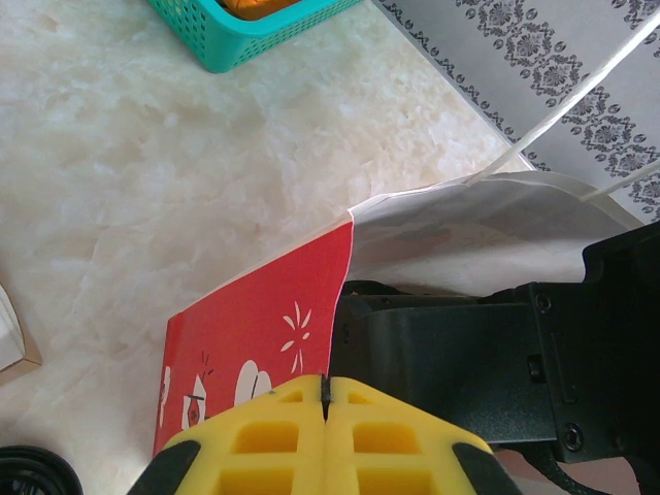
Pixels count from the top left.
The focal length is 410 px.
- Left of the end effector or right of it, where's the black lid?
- left
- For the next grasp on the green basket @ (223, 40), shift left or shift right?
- left
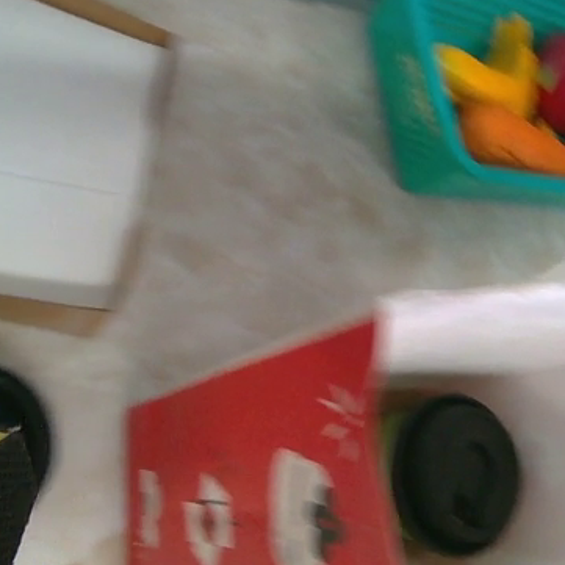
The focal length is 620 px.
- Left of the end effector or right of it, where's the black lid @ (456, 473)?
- right
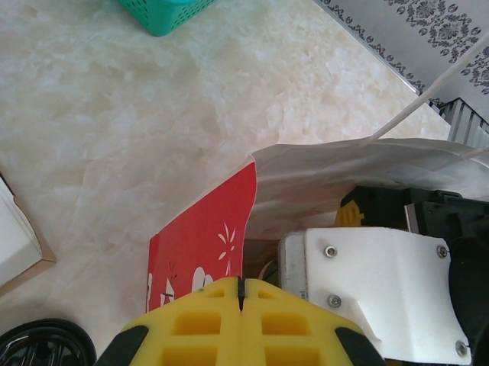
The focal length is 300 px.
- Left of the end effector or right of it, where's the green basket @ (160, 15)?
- left
